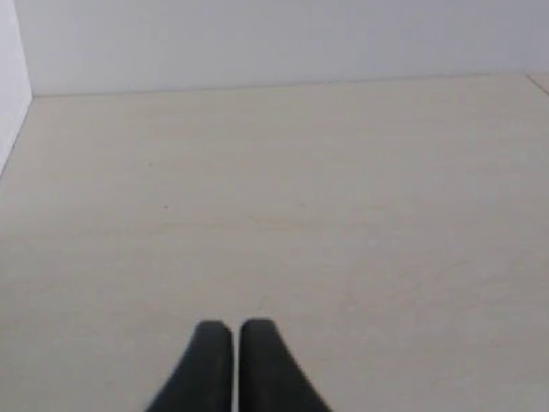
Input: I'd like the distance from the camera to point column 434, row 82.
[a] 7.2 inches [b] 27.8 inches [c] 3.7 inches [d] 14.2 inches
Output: [b] 27.8 inches
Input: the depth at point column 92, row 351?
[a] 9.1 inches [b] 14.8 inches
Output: [b] 14.8 inches
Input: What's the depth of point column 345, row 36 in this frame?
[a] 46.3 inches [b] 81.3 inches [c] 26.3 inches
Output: [c] 26.3 inches
